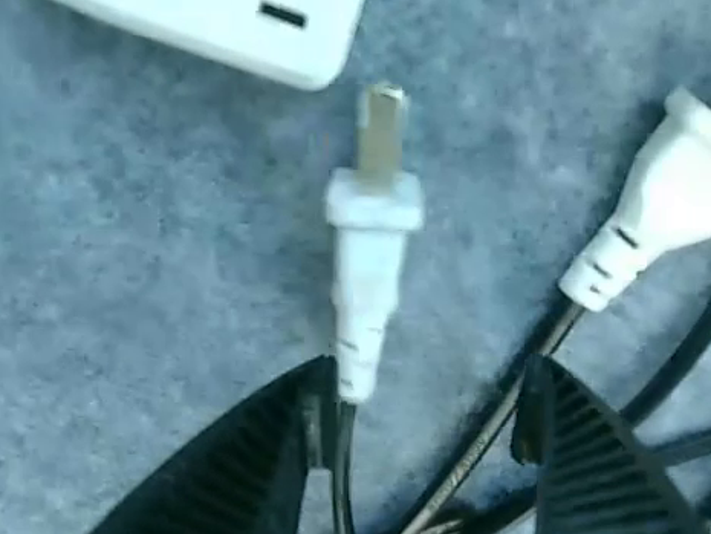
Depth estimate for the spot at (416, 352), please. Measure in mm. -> Approximately 132 millimetres
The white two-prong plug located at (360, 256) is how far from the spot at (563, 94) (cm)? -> Approximately 4.3 centimetres
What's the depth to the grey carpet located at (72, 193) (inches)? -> Approximately 4.9 inches
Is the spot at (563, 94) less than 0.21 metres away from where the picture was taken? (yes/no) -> Yes
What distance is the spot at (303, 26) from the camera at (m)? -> Approximately 0.093 metres
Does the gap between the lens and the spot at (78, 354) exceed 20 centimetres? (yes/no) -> No
